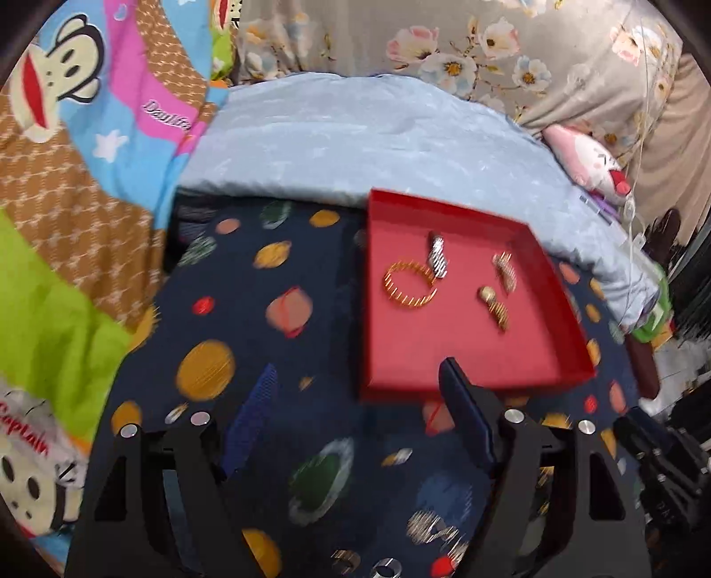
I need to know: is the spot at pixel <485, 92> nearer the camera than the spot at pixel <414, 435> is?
No
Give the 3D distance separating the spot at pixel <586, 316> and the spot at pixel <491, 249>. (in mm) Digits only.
197
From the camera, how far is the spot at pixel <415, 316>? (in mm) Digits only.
268
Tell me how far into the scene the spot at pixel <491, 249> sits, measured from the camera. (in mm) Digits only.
361
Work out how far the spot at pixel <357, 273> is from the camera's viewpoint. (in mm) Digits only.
295
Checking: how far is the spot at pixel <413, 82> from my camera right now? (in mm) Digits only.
795
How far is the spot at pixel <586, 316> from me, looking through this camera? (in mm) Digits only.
312
